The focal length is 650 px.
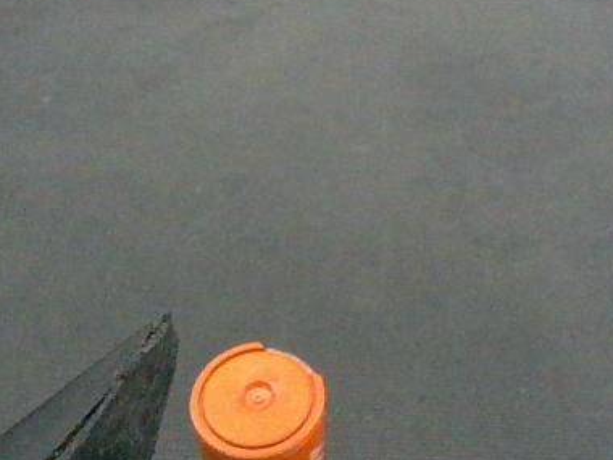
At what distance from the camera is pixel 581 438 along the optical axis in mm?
301

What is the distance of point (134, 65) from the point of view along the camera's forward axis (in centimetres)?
59.1

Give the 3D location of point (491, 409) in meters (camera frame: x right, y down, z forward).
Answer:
(0.090, 0.087, 0.314)

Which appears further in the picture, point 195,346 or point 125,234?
point 125,234

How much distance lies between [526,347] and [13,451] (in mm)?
308

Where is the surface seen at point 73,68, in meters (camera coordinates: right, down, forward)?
(-0.205, -0.144, 0.585)

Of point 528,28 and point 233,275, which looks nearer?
point 233,275

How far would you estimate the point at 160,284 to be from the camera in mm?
376

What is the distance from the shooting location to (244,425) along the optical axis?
0.217 meters

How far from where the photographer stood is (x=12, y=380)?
327 millimetres

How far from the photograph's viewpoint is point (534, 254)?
1.308ft

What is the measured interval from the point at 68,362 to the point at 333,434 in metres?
0.137

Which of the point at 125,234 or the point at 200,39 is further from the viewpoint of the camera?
the point at 200,39

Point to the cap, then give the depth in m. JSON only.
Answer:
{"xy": [260, 449], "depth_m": 0.211}

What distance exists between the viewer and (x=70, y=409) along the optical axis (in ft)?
0.269

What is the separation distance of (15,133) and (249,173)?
0.183 m

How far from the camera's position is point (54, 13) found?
2.234ft

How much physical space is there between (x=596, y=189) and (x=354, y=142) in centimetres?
18.2
